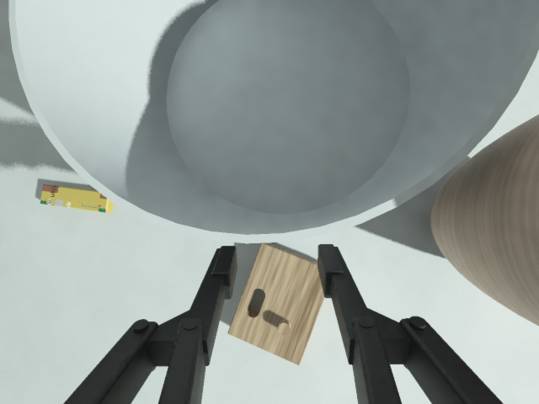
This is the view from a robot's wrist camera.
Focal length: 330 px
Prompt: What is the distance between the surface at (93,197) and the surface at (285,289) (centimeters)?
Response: 14.6 centimetres.

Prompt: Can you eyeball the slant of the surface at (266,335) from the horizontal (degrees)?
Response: 0°.

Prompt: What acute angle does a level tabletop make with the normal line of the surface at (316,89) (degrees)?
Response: 90°.

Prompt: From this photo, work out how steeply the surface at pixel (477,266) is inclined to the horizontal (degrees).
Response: 87°.

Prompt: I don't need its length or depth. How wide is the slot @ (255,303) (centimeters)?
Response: 0.9 centimetres.

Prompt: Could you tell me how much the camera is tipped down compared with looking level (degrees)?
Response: 82°.

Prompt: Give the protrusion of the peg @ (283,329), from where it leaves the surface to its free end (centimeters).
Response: 0.8 centimetres.

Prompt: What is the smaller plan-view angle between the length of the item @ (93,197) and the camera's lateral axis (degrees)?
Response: 7°.

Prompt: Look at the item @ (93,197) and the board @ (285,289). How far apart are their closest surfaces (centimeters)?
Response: 10.8 centimetres.

